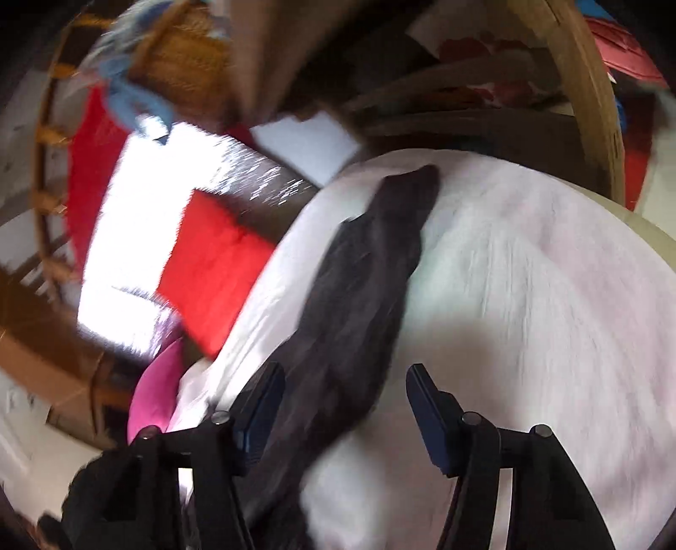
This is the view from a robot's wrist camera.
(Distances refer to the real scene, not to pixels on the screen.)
Give an estimate of the distance between the spot at (196, 378) and the spot at (337, 429).
It's about 24.0 in.
From where the camera stands, is the spot at (185, 206) or the spot at (516, 291) closer?
Pretty sure it's the spot at (516, 291).
Need the camera-distance difference: the spot at (439, 130) minus the spot at (402, 468).
12.0 in, approximately.
